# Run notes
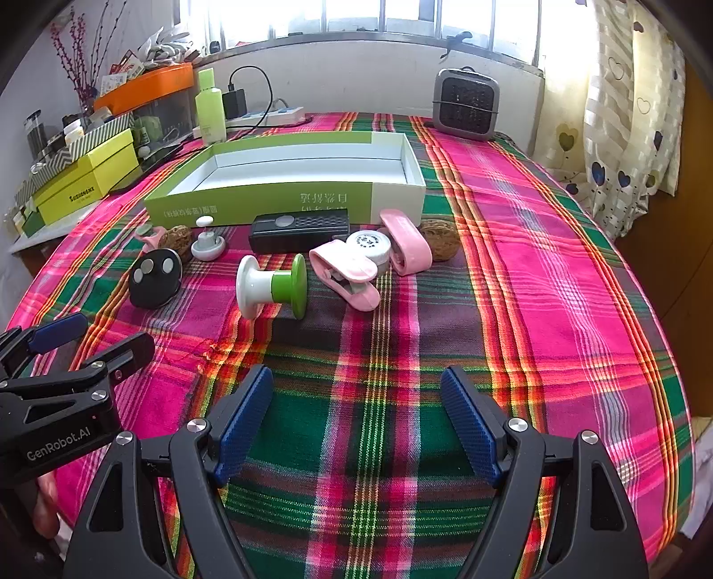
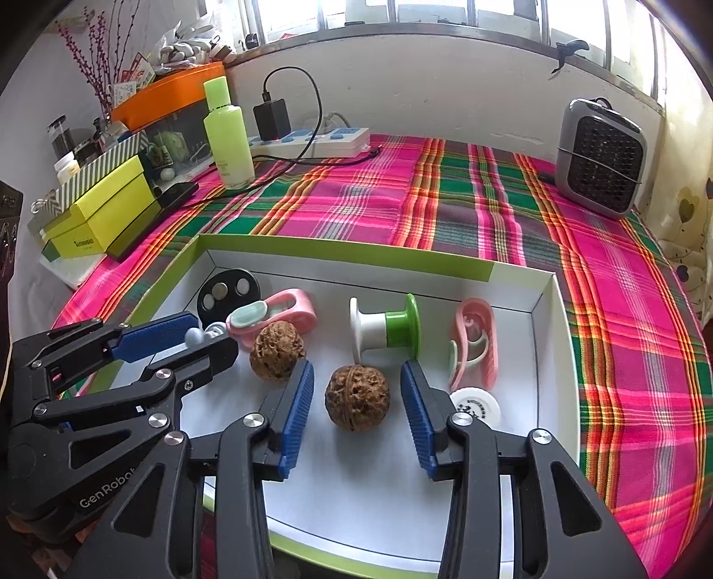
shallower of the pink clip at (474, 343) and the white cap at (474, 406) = white cap
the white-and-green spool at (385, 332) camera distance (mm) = 123
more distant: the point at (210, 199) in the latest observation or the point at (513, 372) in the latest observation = point at (210, 199) in the latest observation
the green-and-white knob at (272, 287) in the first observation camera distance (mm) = 127
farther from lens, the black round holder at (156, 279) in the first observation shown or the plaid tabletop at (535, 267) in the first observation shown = plaid tabletop
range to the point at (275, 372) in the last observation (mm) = 119
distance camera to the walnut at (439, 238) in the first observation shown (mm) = 162
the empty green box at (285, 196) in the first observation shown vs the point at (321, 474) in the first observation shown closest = point at (321, 474) in the first observation shown
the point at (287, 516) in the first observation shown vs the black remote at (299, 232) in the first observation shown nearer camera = point at (287, 516) in the first observation shown
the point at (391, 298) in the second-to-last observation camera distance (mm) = 153
